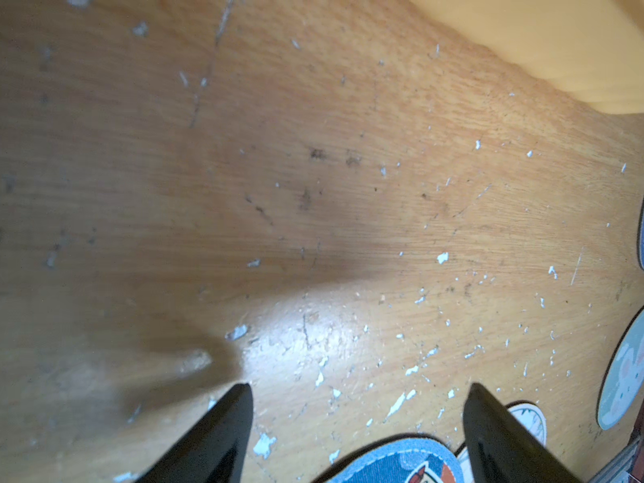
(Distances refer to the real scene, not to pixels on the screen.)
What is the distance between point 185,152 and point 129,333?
5.5cm

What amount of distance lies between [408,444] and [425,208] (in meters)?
0.133

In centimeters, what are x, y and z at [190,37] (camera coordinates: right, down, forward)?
(-3.6, -5.3, 7.9)

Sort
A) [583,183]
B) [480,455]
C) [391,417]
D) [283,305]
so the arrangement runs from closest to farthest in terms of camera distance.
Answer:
[480,455], [283,305], [391,417], [583,183]

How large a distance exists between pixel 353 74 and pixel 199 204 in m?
0.069

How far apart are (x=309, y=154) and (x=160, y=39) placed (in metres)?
0.049

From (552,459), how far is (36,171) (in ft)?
0.460

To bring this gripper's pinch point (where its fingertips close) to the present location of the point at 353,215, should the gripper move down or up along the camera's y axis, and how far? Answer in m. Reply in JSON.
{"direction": "up", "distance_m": 0.061}

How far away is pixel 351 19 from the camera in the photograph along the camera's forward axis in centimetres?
9.4

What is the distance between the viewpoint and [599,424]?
325mm

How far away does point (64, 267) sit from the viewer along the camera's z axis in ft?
0.262

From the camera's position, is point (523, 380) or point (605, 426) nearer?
point (523, 380)

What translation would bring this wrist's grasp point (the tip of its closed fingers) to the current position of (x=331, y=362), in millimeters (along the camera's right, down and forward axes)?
(-4, 2, 29)

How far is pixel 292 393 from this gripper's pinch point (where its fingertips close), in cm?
3.4

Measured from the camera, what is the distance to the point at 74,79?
7.2cm

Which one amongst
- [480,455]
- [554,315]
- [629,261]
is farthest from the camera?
[629,261]

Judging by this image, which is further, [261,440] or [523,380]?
[523,380]

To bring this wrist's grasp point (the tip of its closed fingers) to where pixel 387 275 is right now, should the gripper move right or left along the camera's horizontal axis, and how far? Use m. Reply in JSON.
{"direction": "right", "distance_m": 0.023}

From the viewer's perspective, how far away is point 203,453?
0.229ft

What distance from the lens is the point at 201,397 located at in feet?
0.339

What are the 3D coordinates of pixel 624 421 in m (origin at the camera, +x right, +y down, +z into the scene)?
(0.481, 0.268, 0.385)

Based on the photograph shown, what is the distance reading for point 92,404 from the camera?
0.295 feet

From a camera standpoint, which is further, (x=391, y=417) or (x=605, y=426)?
(x=605, y=426)

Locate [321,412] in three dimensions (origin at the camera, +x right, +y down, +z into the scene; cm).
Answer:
(0.0, 7.5, 12.8)

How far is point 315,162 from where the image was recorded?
0.100 m

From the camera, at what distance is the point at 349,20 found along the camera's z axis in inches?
3.68

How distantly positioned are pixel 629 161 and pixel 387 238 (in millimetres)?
254
